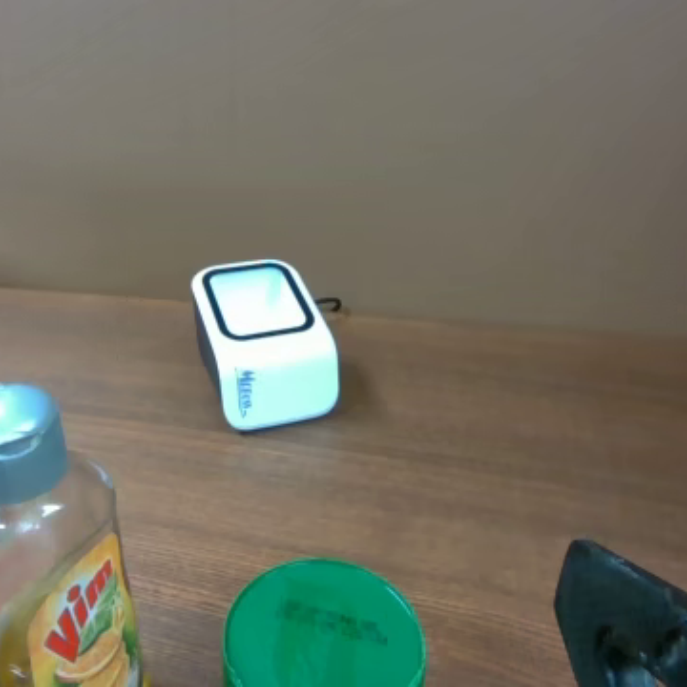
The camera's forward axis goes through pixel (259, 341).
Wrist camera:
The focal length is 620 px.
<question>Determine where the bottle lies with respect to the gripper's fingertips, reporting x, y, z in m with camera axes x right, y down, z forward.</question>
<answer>(-0.066, 0.055, 0.098)</answer>
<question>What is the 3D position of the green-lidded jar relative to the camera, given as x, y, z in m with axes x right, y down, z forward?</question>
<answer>(0.021, 0.095, 0.202)</answer>
